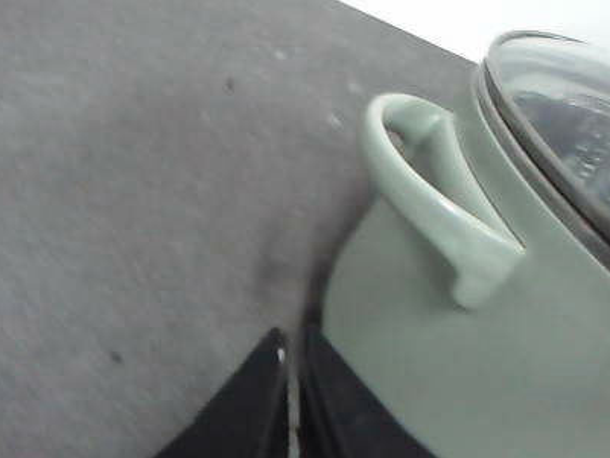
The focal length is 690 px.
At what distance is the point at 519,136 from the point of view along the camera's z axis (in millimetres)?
198

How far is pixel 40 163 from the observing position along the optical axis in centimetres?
32.4

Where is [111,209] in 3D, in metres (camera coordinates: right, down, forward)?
(-0.090, -0.009, 0.322)

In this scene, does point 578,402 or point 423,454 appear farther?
point 578,402

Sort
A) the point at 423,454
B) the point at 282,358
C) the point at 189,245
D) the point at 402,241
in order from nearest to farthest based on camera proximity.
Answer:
1. the point at 423,454
2. the point at 282,358
3. the point at 402,241
4. the point at 189,245

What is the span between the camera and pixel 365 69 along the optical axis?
0.604 m

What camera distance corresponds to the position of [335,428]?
92mm

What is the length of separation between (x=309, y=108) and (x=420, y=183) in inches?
12.39

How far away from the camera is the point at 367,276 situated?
25.5 cm

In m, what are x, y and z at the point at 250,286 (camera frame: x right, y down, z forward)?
(-0.025, 0.027, 0.322)

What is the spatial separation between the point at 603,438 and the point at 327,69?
17.22 inches

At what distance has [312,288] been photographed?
0.341 metres

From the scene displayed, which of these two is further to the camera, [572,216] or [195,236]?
[195,236]

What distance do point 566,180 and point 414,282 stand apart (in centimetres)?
6.1

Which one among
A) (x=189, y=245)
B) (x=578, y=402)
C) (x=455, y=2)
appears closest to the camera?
(x=578, y=402)

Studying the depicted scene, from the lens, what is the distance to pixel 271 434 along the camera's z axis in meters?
0.093

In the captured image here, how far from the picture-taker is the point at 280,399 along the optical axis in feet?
0.337

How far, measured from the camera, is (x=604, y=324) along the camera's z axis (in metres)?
0.170

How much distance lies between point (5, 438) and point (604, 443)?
0.568ft

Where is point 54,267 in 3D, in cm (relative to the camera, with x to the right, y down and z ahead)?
(-10.1, 1.5, 28.1)

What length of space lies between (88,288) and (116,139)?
0.111m

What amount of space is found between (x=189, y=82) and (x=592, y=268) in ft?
1.074
